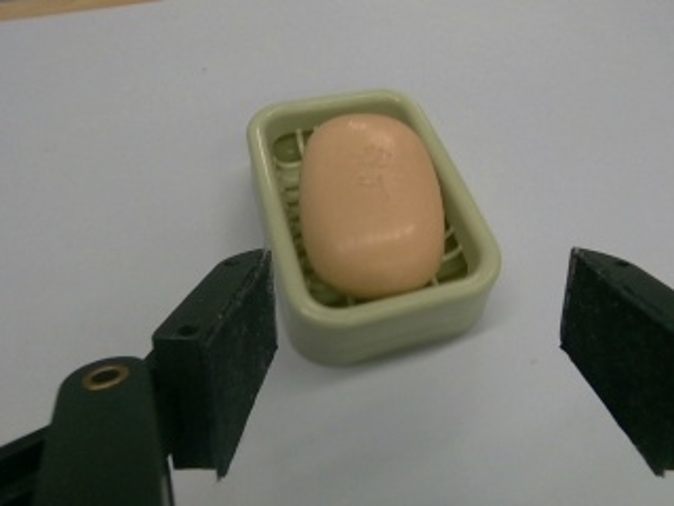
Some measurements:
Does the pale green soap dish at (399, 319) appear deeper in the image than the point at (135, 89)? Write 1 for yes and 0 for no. 0
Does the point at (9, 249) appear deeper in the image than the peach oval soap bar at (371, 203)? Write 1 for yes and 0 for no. 1
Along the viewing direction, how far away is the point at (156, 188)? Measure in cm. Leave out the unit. 23.2
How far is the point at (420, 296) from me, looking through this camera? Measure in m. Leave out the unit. 0.162
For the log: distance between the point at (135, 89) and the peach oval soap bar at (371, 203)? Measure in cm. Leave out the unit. 18.3
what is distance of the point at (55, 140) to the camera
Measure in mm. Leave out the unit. 250
